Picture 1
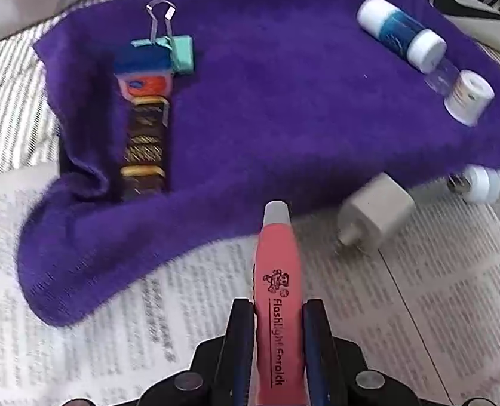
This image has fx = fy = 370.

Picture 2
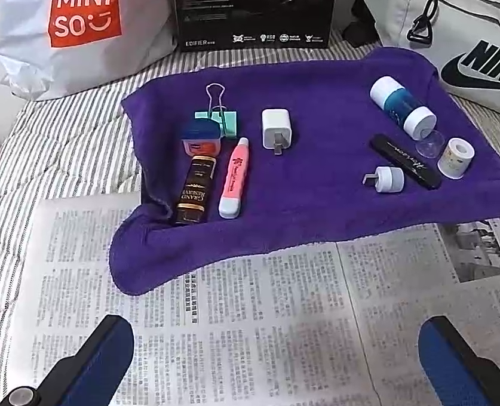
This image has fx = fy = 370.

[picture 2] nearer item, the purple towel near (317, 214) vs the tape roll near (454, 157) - the purple towel
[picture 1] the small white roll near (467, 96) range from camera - 0.228 meters
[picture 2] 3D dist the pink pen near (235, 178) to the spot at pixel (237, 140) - 0.061 meters
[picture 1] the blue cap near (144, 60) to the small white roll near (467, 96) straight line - 0.224 meters
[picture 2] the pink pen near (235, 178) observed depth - 0.314 meters
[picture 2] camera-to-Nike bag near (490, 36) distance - 0.342 meters
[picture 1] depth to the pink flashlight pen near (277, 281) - 0.122 meters
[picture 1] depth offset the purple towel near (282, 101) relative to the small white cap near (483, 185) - 0.043 meters
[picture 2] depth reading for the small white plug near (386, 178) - 0.300 meters
